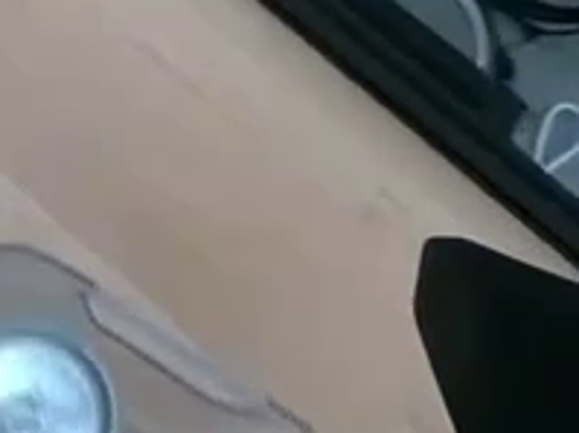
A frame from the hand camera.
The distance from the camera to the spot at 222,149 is 465 mm.
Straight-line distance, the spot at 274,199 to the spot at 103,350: 113 mm.
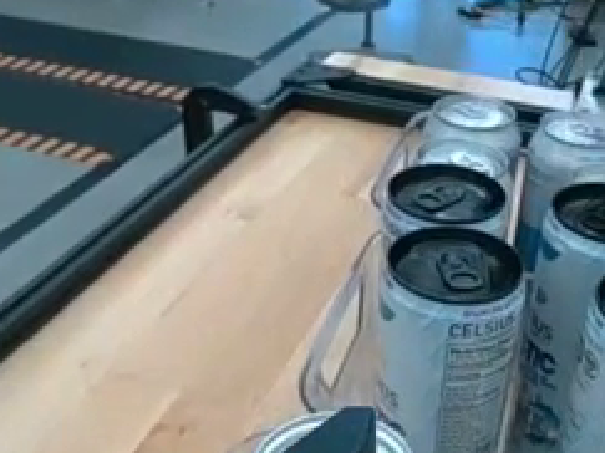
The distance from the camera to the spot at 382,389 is 325 mm.
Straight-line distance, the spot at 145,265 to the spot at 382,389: 320 mm.
